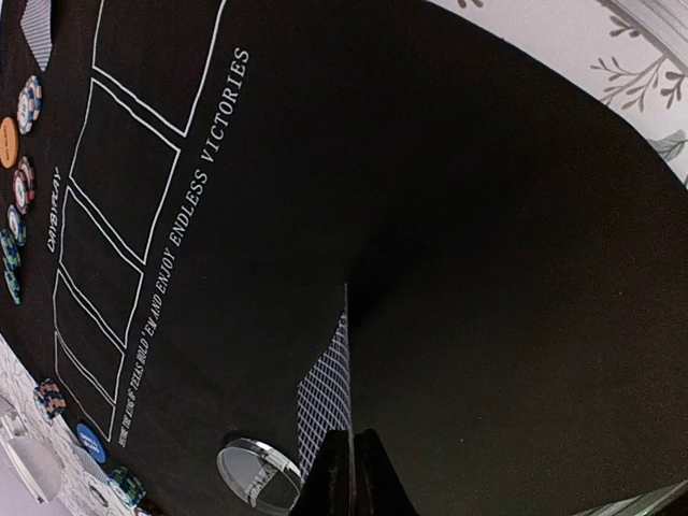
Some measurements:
How much farther from the viewer is the spot at pixel (232, 383) than the spot at pixel (180, 52), in inches?
1.5
Work out whether the spot at pixel (228, 274) or the spot at pixel (556, 390) is the more distant one.
spot at pixel (228, 274)
depth of the spot at pixel (372, 417)
Answer in inches.
5.8
From where this photo was taken, how far away is the spot at pixel (355, 218), in inches?
5.0
please estimate depth for the spot at pixel (426, 355)
Answer in inches.
5.2
The spot at pixel (556, 390) to the spot at pixel (426, 355), how far, in inches?
2.1
